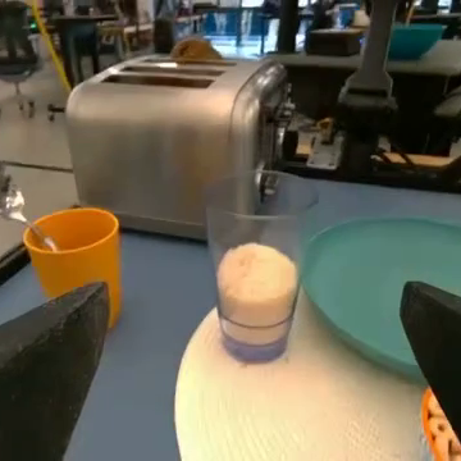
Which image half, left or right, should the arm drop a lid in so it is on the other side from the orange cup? Right
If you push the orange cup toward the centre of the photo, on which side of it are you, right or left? Left
